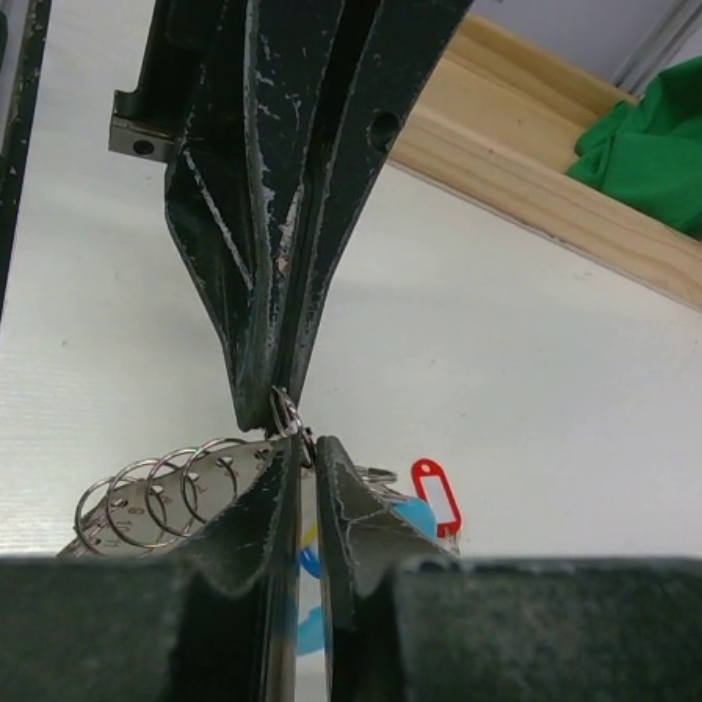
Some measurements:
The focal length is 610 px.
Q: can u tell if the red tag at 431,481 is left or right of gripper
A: right
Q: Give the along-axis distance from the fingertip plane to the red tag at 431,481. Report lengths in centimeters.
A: 9.9
